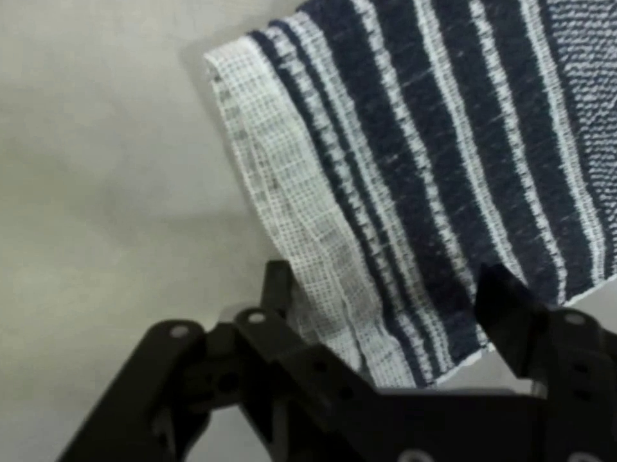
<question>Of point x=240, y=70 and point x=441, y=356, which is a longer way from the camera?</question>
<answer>Point x=441, y=356</answer>
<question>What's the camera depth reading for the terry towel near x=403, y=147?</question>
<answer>Approx. 6.2 inches</answer>
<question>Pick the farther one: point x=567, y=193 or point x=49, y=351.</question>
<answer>Point x=567, y=193</answer>
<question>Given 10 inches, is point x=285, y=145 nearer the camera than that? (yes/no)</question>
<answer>Yes</answer>
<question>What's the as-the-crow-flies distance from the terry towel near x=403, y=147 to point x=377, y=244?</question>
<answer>Approx. 1.3 inches</answer>
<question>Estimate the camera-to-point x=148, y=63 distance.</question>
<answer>Approx. 5.6 inches</answer>
